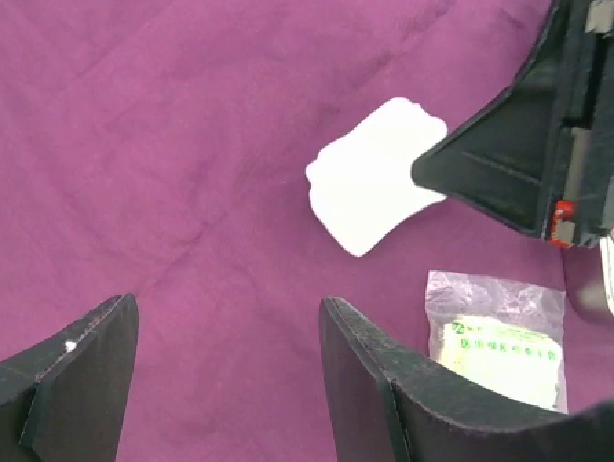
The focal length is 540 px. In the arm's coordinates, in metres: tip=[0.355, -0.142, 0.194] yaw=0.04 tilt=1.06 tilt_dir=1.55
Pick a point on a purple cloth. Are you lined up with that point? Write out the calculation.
Purple cloth: pixel (70, 108)
Where the gripper would land if it went straight down: (208, 324)
Error right in the picture ≈ -0.085 m
Error up in the picture ≈ 0.130 m
Picture right, in the arm's axes = (cos(yaw), sin(yaw)) = (cos(0.04), sin(0.04)) = (0.999, 0.040)
Picture up, in the arm's axes = (-sin(yaw), cos(yaw)) = (-0.040, 0.999)
Move = error right × picture right + error up × picture up = -0.085 × (0.999, 0.040) + 0.130 × (-0.040, 0.999) = (-0.090, 0.126) m
New position = tip + move = (0.355, -0.142) + (-0.090, 0.126) = (0.265, -0.016) m
Distance to move = √((-0.090)² + 0.126²) = 0.155 m
Lined up (within 0.02 m)? 0.155 ≥ 0.02, so no
